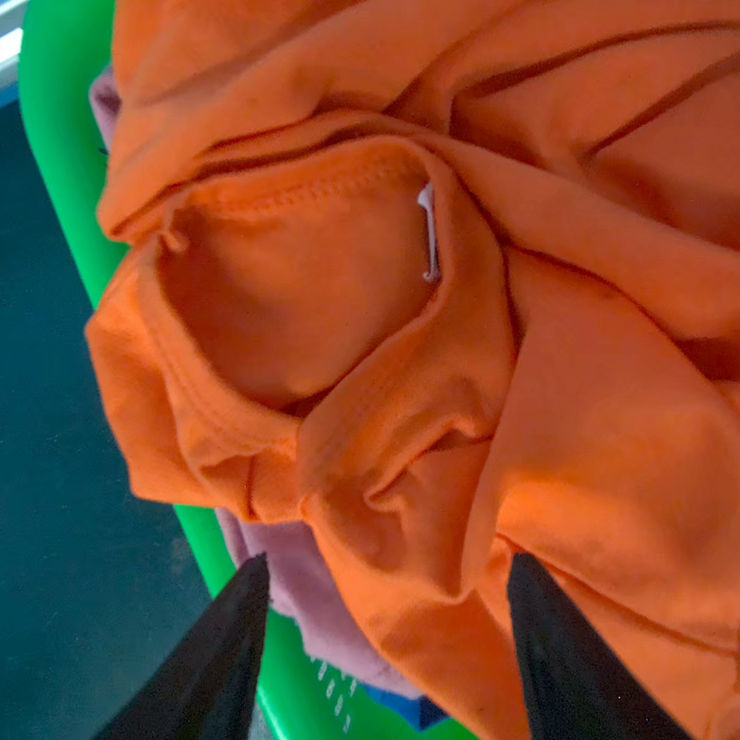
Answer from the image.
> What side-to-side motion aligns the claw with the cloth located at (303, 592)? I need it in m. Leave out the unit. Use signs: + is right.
-0.024
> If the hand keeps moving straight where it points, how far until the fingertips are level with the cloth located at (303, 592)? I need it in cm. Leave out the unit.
2.5
